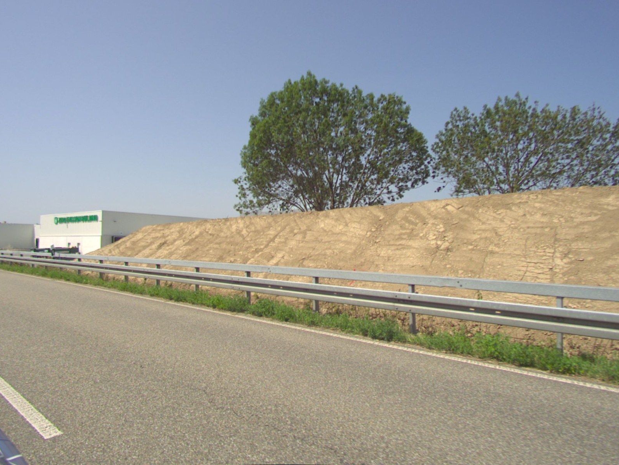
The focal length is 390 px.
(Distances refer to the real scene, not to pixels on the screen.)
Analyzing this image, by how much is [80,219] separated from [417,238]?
234ft

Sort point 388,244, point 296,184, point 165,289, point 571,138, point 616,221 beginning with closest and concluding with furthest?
1. point 616,221
2. point 388,244
3. point 165,289
4. point 571,138
5. point 296,184

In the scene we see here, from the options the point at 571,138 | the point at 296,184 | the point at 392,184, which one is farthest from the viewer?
the point at 296,184

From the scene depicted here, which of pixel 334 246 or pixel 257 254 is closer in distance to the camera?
pixel 334 246

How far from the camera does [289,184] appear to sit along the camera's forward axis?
26.9 metres

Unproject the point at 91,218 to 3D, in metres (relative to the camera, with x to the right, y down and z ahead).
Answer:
(-37.19, -2.36, 63.95)

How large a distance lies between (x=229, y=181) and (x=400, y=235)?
15714 millimetres

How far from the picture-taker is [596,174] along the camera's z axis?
1966 centimetres

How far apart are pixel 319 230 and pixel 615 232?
24.1 feet

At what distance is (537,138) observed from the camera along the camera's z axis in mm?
19914

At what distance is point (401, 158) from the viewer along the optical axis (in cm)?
2263

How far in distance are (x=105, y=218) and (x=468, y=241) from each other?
66.0 meters

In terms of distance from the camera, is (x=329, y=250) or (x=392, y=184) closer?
(x=329, y=250)

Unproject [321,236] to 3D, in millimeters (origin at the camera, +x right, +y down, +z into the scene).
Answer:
(360, 136, 12149)

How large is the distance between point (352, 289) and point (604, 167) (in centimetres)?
1839

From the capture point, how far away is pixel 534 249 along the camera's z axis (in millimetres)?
8152

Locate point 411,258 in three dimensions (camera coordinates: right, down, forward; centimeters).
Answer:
(243, 59, 938)

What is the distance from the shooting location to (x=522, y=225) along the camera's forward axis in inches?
354

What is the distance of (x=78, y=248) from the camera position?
2622 inches

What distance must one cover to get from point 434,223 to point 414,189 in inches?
495

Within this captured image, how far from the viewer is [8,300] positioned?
30.3 ft

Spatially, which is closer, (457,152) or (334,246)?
(334,246)

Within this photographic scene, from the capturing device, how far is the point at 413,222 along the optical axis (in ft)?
35.7
